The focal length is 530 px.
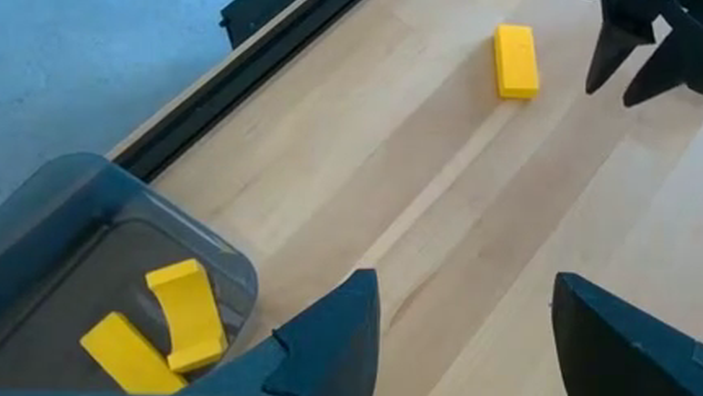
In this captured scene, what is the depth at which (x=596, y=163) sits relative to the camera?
1.313 feet

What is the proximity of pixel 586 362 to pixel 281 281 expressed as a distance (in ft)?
0.981

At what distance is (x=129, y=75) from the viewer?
1.344 meters

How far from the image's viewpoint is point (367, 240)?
0.378 m

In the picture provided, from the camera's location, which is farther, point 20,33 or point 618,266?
point 20,33

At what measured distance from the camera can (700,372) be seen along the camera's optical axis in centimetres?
5.8

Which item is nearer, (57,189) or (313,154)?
(57,189)

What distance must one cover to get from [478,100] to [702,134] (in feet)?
0.640

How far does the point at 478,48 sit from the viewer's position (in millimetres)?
433

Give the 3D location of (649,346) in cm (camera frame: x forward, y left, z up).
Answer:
(6.6, -4.0, -2.0)

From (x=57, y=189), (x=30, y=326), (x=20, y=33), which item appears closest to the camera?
(x=57, y=189)

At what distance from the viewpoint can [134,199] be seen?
0.364 metres

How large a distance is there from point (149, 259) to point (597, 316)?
33.9 centimetres

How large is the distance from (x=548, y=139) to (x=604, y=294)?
1.135ft

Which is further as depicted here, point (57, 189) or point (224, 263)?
point (224, 263)

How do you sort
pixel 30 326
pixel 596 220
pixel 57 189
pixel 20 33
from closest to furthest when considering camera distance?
pixel 57 189 < pixel 30 326 < pixel 596 220 < pixel 20 33

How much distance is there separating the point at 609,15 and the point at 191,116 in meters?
0.282

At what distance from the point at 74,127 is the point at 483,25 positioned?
1.126m

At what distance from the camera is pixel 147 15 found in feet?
4.627

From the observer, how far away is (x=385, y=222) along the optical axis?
0.383 meters

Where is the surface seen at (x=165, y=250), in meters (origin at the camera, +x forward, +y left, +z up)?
(0.372, 0.123, -0.035)

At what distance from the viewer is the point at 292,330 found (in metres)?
0.078

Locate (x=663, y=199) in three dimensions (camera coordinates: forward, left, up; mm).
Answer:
(391, -247, -1)
